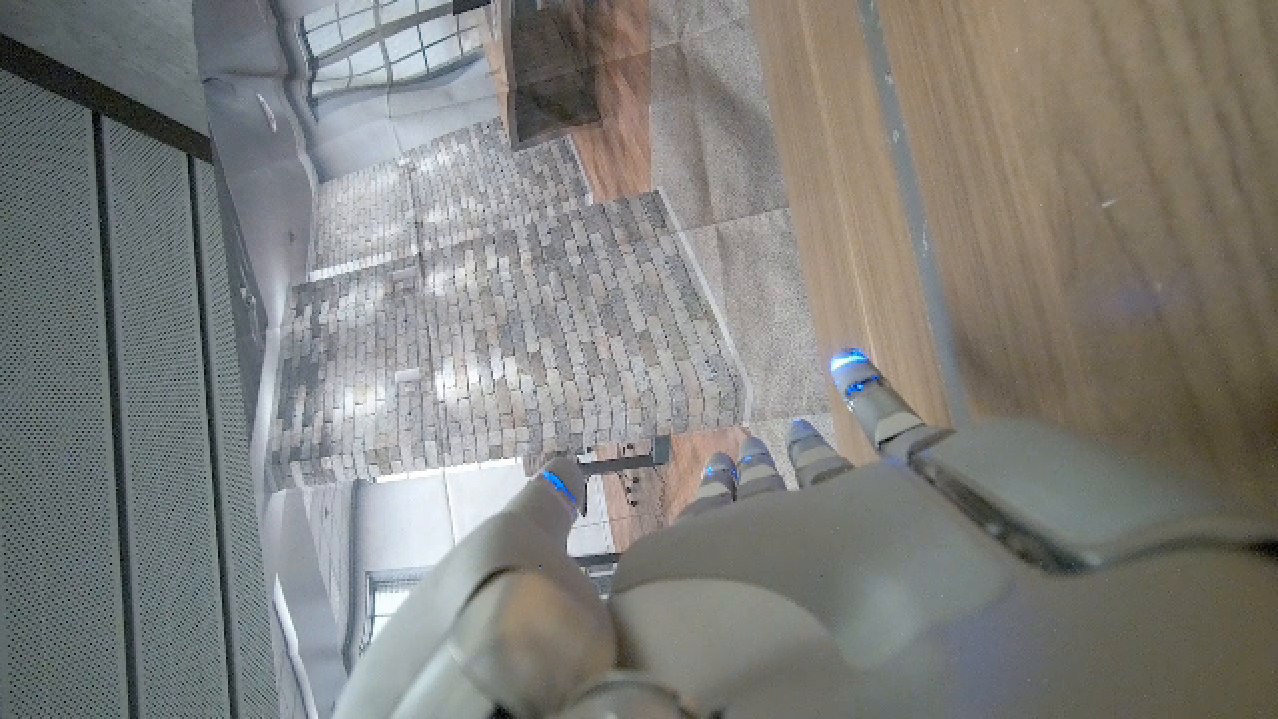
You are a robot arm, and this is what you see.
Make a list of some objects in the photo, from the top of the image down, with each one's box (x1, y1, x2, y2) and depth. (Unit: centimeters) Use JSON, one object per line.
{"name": "window", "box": [300, 0, 483, 104], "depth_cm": 65.9}
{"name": "dark rectangular panel", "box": [104, 120, 230, 717], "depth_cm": 114.2}
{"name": "dark rectangular panel", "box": [194, 162, 280, 719], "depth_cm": 126.8}
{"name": "window", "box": [359, 553, 619, 653], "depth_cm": 63.1}

